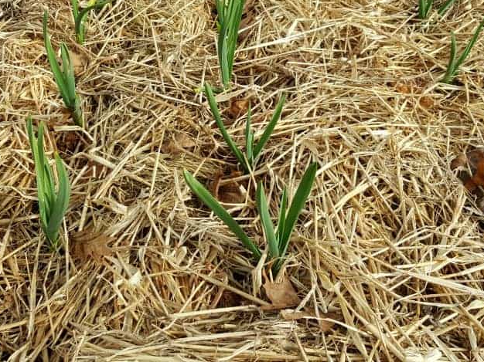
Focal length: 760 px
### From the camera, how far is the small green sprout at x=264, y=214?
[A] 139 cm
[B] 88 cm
[B]

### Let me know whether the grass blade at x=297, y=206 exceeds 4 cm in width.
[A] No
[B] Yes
[A]

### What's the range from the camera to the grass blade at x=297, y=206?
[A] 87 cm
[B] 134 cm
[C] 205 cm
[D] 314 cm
[A]

